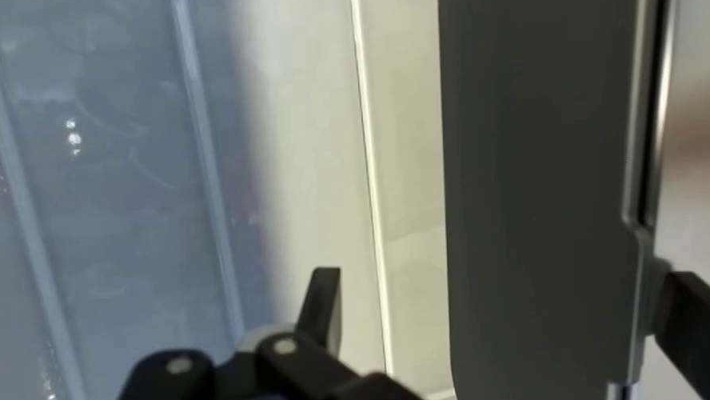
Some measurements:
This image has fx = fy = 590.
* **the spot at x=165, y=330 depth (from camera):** 389 mm.
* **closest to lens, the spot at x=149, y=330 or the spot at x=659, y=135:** The spot at x=659, y=135.
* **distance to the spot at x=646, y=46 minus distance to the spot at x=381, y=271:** -292 mm.
